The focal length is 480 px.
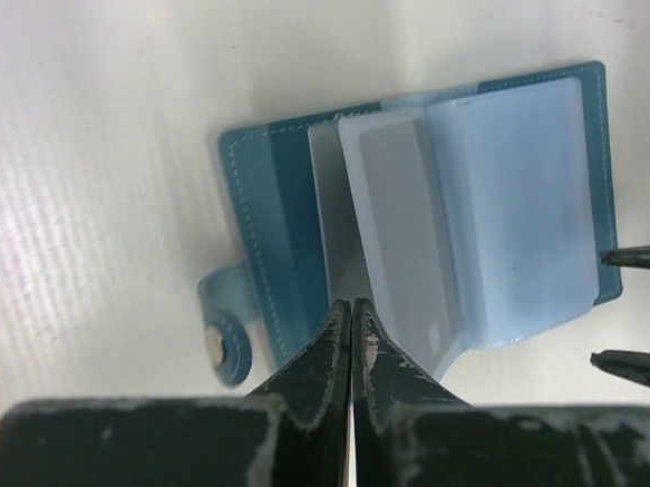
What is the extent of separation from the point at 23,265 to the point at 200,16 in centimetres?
9.1

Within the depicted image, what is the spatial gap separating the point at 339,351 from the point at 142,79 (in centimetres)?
10.3

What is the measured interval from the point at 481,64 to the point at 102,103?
0.133m

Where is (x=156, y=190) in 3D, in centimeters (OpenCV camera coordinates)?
(-5.2, -1.7, 15.3)

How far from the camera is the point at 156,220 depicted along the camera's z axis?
154 millimetres

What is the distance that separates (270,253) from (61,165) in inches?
2.56

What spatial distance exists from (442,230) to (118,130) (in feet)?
0.364

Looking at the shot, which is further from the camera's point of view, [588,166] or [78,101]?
[588,166]

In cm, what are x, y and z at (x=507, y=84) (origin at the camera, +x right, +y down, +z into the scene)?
(7.0, -6.1, 18.0)

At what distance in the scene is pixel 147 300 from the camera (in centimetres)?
15.7

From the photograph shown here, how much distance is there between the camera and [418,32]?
0.172m

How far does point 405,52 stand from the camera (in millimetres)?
172

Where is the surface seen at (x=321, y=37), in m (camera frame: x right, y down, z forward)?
(-0.001, -0.069, 0.162)

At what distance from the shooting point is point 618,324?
0.736ft

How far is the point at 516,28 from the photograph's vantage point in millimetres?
184

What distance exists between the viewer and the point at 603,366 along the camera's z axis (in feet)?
0.497

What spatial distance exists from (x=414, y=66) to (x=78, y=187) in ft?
0.388

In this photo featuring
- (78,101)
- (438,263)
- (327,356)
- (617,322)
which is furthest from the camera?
(617,322)

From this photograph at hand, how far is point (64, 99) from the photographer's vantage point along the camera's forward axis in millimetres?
142

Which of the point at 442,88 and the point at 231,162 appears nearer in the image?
the point at 231,162

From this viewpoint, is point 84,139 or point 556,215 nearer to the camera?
point 84,139

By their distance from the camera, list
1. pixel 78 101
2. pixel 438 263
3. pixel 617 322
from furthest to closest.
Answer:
pixel 617 322, pixel 438 263, pixel 78 101

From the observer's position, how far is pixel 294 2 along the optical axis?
0.158m
